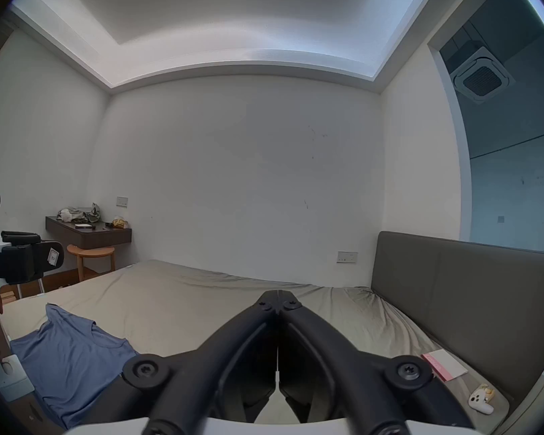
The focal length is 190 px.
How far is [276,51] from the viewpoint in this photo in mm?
1386

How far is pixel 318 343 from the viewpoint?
6.1 cm

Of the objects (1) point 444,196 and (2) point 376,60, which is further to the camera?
(2) point 376,60

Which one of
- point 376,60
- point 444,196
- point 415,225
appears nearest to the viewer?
point 444,196

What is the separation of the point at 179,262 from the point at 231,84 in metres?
1.72

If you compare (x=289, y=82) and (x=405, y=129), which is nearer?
(x=405, y=129)

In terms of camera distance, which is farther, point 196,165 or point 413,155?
point 196,165

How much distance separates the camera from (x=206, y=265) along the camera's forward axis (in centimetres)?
151.7

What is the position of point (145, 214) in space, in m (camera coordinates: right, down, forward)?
(-1.197, -0.021, 1.553)

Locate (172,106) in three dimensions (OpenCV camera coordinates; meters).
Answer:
(-1.012, -1.103, 1.549)

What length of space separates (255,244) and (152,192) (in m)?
1.08

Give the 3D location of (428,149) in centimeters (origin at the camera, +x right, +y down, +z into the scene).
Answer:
(97.0, -41.7, 86.5)

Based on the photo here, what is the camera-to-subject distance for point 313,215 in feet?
4.84

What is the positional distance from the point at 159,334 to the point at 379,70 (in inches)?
90.87

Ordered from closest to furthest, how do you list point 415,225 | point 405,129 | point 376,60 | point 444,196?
point 444,196, point 415,225, point 405,129, point 376,60

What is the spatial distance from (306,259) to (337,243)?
0.28m

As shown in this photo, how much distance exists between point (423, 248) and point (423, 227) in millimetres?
159

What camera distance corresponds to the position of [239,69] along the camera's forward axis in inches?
56.56

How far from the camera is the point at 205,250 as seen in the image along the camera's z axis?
4.983 feet

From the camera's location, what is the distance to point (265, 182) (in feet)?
4.91

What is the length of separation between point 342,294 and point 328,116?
1470mm

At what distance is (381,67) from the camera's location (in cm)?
110.7

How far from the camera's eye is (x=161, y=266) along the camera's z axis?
140.2 cm
